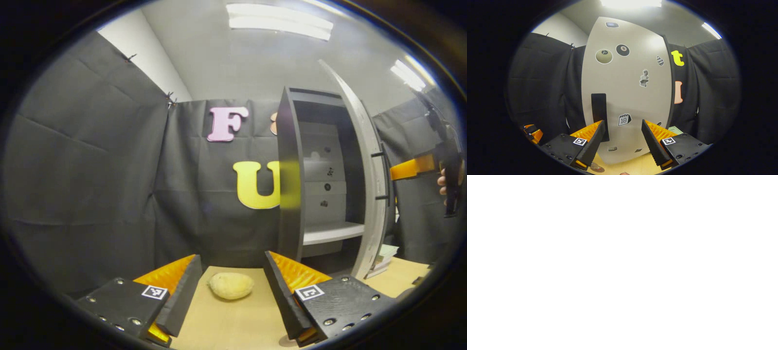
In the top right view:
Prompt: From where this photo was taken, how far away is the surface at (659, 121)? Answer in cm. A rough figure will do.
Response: 29 centimetres

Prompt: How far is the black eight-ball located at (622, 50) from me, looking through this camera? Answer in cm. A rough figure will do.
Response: 20 centimetres

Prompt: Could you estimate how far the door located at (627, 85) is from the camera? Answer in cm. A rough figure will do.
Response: 21 centimetres

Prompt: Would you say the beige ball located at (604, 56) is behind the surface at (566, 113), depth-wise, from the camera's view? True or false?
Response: false

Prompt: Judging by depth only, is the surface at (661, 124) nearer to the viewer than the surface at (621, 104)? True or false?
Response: false

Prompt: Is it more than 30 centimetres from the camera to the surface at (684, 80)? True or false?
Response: true

